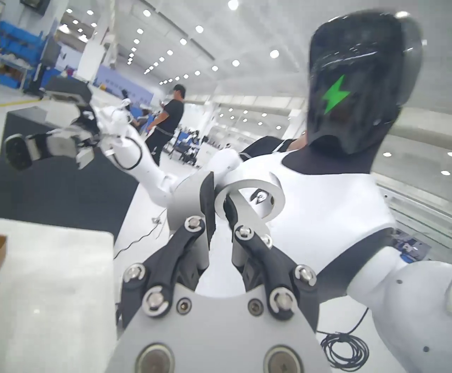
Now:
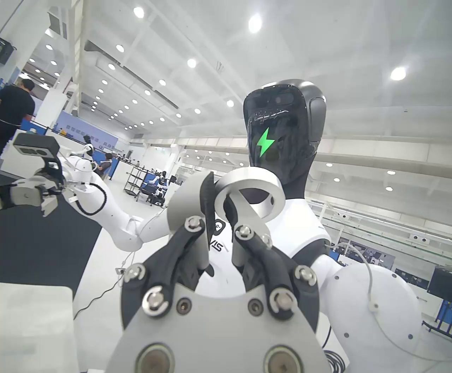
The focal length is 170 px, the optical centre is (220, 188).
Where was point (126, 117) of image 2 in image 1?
[161, 71]
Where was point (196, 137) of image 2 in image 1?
[232, 94]
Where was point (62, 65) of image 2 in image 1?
[98, 14]
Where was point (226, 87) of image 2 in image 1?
[272, 32]
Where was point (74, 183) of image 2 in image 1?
[110, 136]
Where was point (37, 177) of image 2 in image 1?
[73, 127]
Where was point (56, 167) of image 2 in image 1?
[91, 117]
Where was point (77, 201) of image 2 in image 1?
[113, 155]
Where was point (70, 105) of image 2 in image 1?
[107, 57]
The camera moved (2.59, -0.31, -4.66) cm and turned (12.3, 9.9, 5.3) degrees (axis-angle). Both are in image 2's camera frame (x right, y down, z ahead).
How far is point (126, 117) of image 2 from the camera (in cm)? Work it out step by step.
In image 1: (161, 71)
Lens distortion: too large to triangulate
Depth by eye: about 784.0 cm
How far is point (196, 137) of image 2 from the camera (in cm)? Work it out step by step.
In image 1: (232, 94)
Lens distortion: small
With the camera's turn undone = (232, 94) rotated by (-12.3, -9.9, -5.3) degrees = (196, 137)
Disparity in x = 196 - 196 = 0 px, too small to triangulate
Depth by eye: about 826.0 cm
